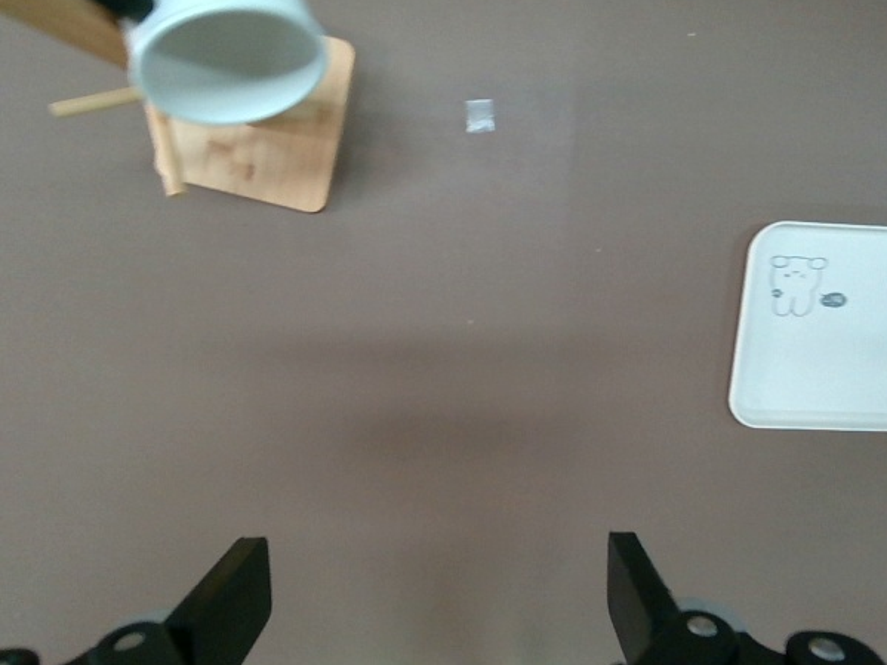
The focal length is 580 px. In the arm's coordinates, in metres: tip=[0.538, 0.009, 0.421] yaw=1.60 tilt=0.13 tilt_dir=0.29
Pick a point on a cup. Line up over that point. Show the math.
Cup: pixel (231, 21)
Going straight down, the gripper lands at: (454, 304)
Offset right in the image ≈ -0.104 m
Offset up in the image ≈ 0.189 m
Image right, in the arm's axes = (cos(yaw), sin(yaw)) = (cos(1.60), sin(1.60)) = (-0.029, 1.000)
Image up, in the arm's axes = (-sin(yaw), cos(yaw)) = (-1.000, -0.029)
Move = offset right × image right + offset up × image up = -0.104 × (-0.029, 1.000) + 0.189 × (-1.000, -0.029) = (-0.186, -0.109) m
Target = tip + move = (0.538, 0.009) + (-0.186, -0.109) = (0.352, -0.100) m
Distance to move = √((-0.186)² + (-0.109)²) = 0.216 m
Lined up before the move (within 0.02 m)? 0.216 ≥ 0.02, so no
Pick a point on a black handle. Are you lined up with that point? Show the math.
Black handle: pixel (129, 5)
Going straight down, the gripper lands at: (454, 304)
Offset right in the image ≈ -0.138 m
Offset up in the image ≈ 0.187 m
Image right, in the arm's axes = (cos(yaw), sin(yaw)) = (cos(1.60), sin(1.60)) = (-0.029, 1.000)
Image up, in the arm's axes = (-sin(yaw), cos(yaw)) = (-1.000, -0.029)
Move = offset right × image right + offset up × image up = -0.138 × (-0.029, 1.000) + 0.187 × (-1.000, -0.029) = (-0.183, -0.143) m
Target = tip + move = (0.538, 0.009) + (-0.183, -0.143) = (0.355, -0.134) m
Distance to move = √((-0.183)² + (-0.143)²) = 0.232 m
Lined up (within 0.02 m)? 0.232 ≥ 0.02, so no
